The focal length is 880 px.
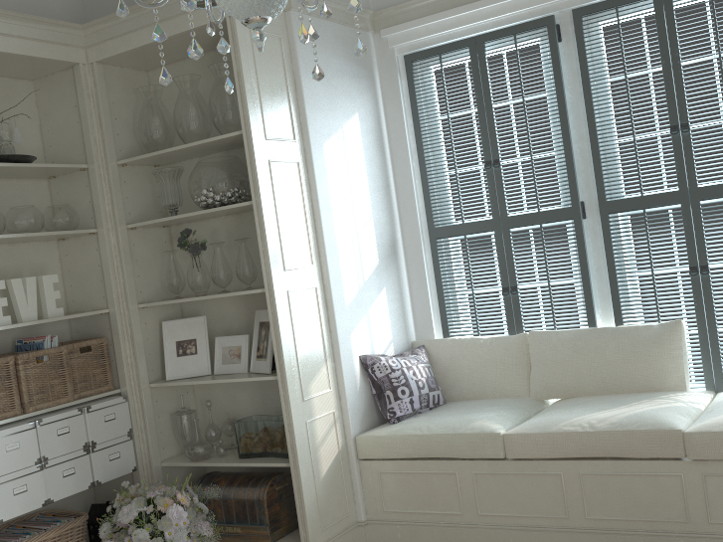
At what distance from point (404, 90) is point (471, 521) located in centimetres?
235

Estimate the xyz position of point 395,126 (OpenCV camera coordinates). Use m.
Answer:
(0.19, -0.81, 4.94)

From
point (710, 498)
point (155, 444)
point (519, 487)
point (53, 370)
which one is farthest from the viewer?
point (155, 444)

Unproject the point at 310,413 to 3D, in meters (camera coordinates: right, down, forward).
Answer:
(-0.24, 0.66, 4.10)

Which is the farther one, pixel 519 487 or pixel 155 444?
pixel 155 444

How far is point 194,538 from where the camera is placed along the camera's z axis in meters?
3.84

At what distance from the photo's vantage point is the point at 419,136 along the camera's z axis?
15.9 feet

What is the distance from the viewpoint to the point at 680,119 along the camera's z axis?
13.5ft

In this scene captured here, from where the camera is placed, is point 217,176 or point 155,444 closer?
point 217,176

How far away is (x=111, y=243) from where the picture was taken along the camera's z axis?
14.6 ft

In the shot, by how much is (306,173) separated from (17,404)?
170 cm

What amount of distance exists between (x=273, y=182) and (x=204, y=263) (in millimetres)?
705

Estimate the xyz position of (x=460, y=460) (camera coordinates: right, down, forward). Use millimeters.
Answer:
(456, 870, 4038)

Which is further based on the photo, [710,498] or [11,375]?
[11,375]

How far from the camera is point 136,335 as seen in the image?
14.6 ft

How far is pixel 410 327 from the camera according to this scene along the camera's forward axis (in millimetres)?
4923

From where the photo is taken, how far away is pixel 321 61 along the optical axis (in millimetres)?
4457

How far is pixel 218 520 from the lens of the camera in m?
4.31

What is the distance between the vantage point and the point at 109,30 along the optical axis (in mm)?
4355

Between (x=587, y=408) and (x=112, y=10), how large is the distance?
3.29 metres

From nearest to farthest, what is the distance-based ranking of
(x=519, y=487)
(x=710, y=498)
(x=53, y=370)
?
(x=710, y=498)
(x=519, y=487)
(x=53, y=370)

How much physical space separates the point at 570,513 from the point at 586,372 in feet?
2.55

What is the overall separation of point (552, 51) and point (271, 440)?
2372 millimetres
